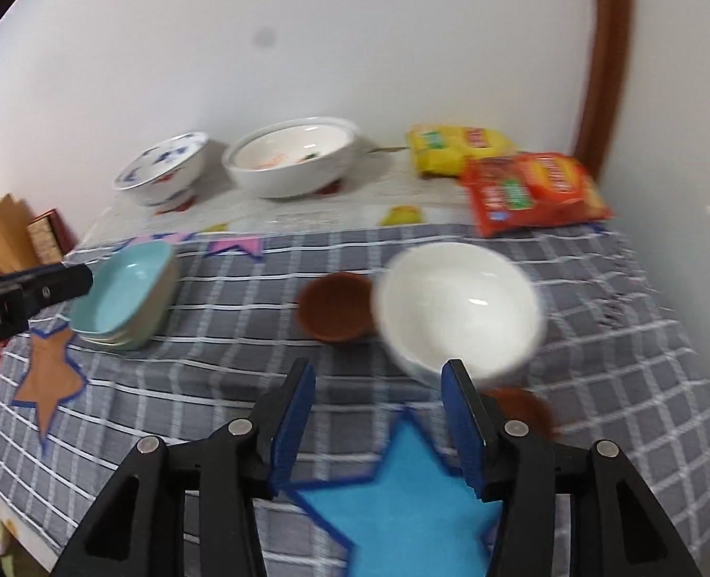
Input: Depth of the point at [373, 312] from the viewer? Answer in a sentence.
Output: The point at [373, 312] appears at a camera distance of 25.3 centimeters.
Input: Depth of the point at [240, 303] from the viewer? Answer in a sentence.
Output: The point at [240, 303] appears at a camera distance of 30.9 centimeters.
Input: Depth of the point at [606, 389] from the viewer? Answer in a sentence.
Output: The point at [606, 389] appears at a camera distance of 20.2 centimeters.
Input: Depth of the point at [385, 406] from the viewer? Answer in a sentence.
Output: The point at [385, 406] appears at a camera distance of 22.7 centimeters.
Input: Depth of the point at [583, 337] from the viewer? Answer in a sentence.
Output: The point at [583, 337] appears at a camera distance of 22.6 centimeters.
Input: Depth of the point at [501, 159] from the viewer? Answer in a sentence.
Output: The point at [501, 159] appears at a camera distance of 34.0 centimeters.
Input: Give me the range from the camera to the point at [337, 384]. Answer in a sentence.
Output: Along the camera's viewing axis, the point at [337, 384] is 23.7 centimeters out.
